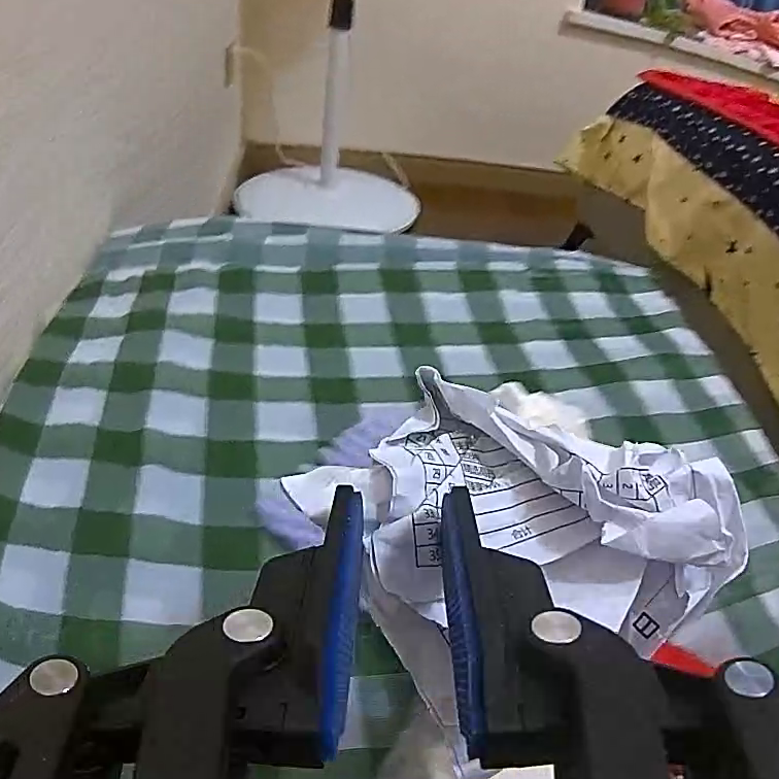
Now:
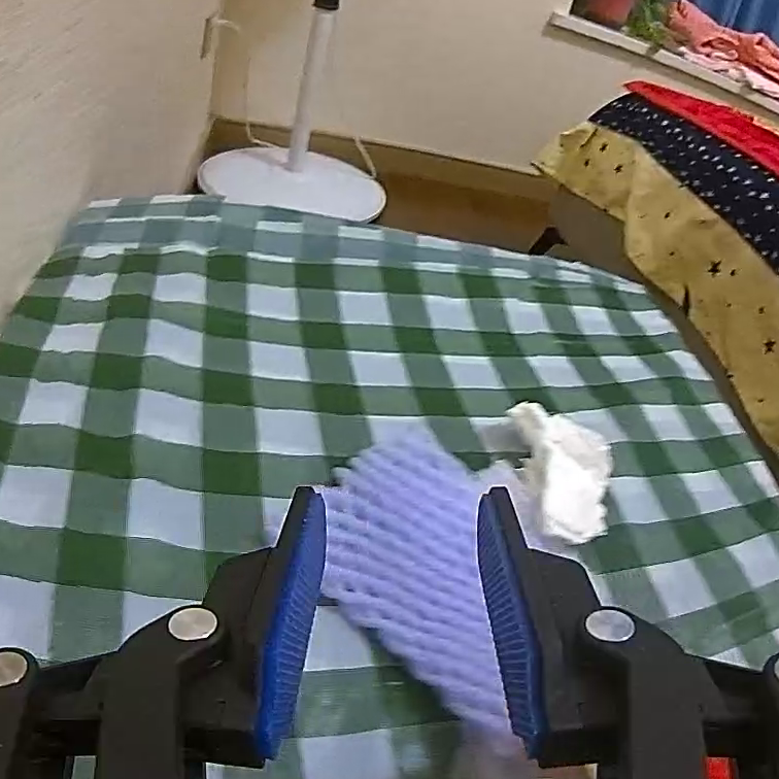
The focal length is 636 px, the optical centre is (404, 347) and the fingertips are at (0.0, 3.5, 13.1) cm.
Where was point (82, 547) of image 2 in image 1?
[96, 523]
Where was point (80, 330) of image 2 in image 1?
[103, 343]
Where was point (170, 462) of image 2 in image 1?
[176, 450]
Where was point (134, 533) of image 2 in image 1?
[141, 510]
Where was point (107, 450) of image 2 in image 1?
[121, 443]
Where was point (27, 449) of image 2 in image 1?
[52, 444]
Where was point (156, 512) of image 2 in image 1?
[161, 493]
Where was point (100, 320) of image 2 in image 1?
[120, 334]
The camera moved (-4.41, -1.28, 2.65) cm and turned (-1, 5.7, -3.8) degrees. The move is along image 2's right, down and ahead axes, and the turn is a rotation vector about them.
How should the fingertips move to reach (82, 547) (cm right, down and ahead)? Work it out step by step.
Match in image 1: (96, 523)
Lens distortion: significant, but it mostly cancels in the depth
Without the rotation = (96, 523) rotated by (1, -5.7, 3.8) degrees = (4, 497)
Shift in x = 4 - 82 = -78 px
Pixels from centre = 4 - 404 = -400 px
Depth = (focal length · move right - pixels from centre · move ahead) / shift = (636 · (-4.41) - (-400) · 2.65) / (-78) = (-2804.76 - (-1060)) / (-78) = -1744.76 / (-78) = 22.4 cm
Right of the camera ≈ -13.0 cm
Down from the camera ≈ 8.1 cm
From the fingertips = (right, down, depth) - fingertips = (-13.0, 8.1, 22.4) - (0.0, 3.5, 13.1) = (-13.0, 4.6, 9.3) cm
Would closing now pinch that exact spot? no
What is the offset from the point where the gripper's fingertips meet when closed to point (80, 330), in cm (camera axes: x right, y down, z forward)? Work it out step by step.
Match in image 1: (103, 343)
Lens distortion: significant, but it mostly cancels in the depth
Without the rotation = (103, 343) rotated by (1, -5.7, 3.8) degrees = (23, 308)
Shift in x = 23 - 80 = -57 px
Pixels from centre = 23 - 404 = -381 px
Depth = (focal length · move right - pixels from centre · move ahead) / shift = (636 · (-4.41) - (-381) · 2.65) / (-57) = (-2804.76 - (-1009.65)) / (-57) = -1795.11 / (-57) = 31.5 cm
Right of the camera ≈ -17.7 cm
Down from the camera ≈ -0.9 cm
From the fingertips = (right, down, depth) - fingertips = (-17.7, -0.9, 31.5) - (0.0, 3.5, 13.1) = (-17.7, -4.4, 18.4) cm
Would closing now pinch that exact spot? no
